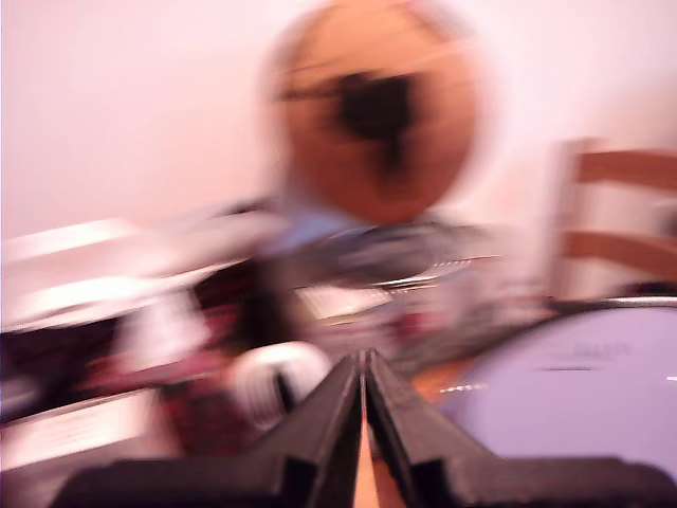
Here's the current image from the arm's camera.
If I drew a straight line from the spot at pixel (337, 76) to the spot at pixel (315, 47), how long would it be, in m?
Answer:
around 0.038 m
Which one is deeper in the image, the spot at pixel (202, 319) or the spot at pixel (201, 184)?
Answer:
the spot at pixel (201, 184)
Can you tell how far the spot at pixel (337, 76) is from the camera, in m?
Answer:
around 0.432 m
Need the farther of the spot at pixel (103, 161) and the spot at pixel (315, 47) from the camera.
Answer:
the spot at pixel (103, 161)
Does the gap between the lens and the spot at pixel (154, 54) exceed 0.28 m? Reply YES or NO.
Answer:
YES
